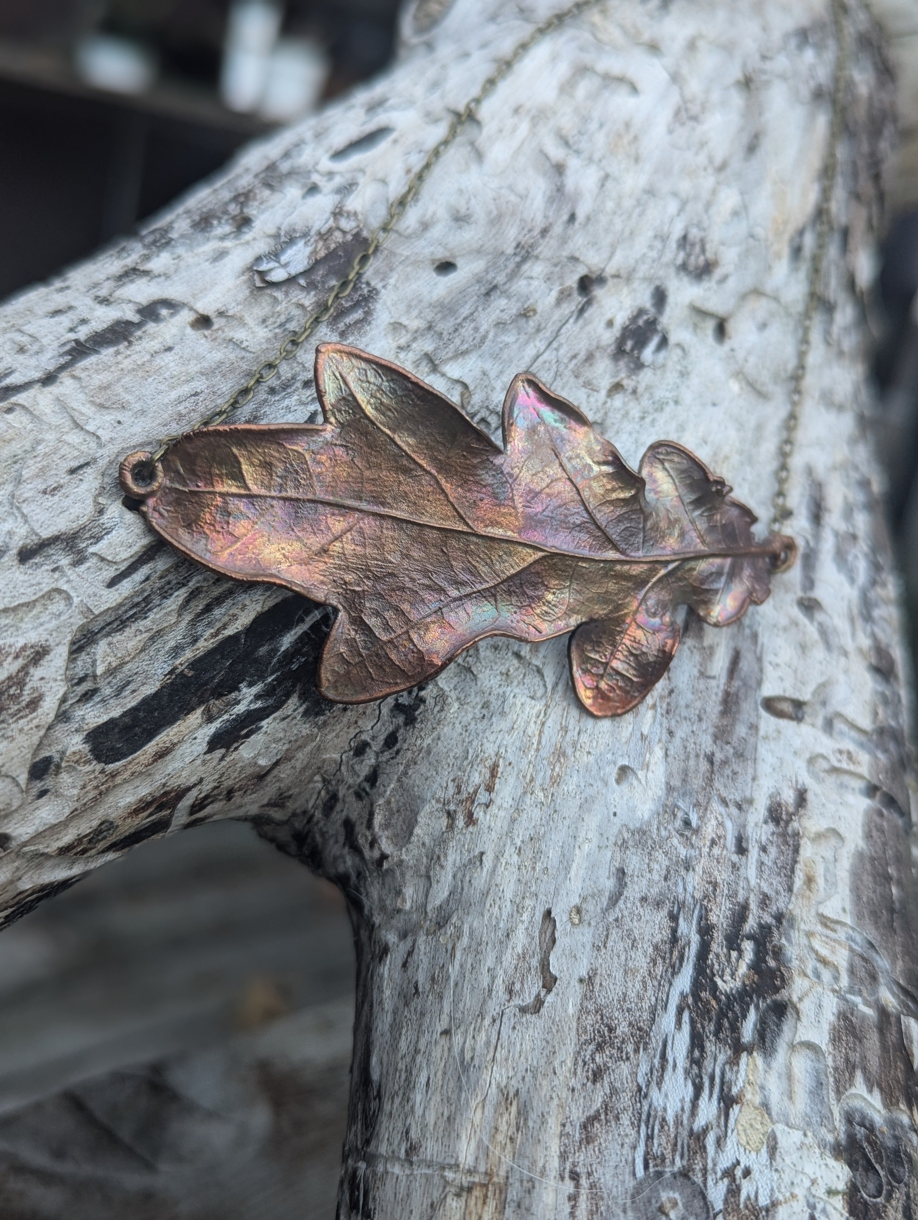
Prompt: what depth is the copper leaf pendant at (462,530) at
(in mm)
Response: 148 mm

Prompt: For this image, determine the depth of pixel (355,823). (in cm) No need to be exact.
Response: 16 cm

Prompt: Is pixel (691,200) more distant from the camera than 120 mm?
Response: yes

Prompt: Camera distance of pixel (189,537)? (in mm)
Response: 138 mm

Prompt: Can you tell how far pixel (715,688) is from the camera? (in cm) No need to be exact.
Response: 16 cm

